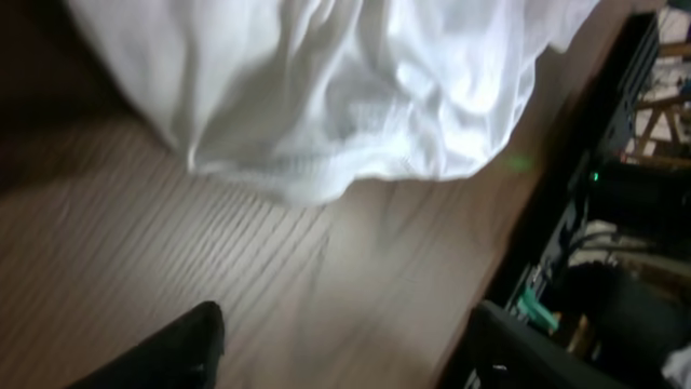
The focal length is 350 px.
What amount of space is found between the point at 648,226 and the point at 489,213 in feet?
0.513

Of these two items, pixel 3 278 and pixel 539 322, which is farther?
pixel 539 322

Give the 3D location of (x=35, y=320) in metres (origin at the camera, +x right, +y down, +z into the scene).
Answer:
(-0.119, 0.048, 0.132)

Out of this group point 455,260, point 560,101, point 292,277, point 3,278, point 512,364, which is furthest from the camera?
point 560,101

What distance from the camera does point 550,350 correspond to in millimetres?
65

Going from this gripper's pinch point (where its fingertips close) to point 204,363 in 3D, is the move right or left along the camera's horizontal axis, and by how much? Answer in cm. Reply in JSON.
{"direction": "left", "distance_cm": 3.5}

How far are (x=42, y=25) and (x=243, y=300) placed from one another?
0.138m

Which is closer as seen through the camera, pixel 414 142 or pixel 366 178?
pixel 414 142

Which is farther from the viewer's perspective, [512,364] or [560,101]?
[560,101]

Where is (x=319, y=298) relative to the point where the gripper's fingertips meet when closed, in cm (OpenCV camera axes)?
(-1.7, 2.9, 11.6)

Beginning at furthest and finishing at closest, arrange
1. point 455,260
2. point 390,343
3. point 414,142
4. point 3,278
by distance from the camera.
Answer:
point 455,260
point 390,343
point 414,142
point 3,278

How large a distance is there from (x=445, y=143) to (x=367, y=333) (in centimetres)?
14.1

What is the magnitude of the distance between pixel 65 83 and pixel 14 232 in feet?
0.182

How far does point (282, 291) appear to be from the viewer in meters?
0.195

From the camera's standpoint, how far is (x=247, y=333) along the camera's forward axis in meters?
0.188

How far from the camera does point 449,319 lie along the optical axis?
306mm

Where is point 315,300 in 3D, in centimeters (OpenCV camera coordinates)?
(-2.0, 6.4, 21.0)

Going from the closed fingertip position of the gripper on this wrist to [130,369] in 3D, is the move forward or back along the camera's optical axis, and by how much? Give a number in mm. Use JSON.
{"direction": "back", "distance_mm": 36}

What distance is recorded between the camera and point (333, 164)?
0.136 metres

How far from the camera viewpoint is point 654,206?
0.311 meters

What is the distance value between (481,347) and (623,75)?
1.287ft

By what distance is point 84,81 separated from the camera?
12.4 centimetres

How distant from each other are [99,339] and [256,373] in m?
0.084

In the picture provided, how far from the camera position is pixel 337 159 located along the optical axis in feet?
0.450

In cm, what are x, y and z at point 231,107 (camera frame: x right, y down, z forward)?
(-4.6, -3.4, 13.7)

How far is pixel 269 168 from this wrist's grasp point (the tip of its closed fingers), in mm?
62

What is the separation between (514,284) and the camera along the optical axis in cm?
32.7
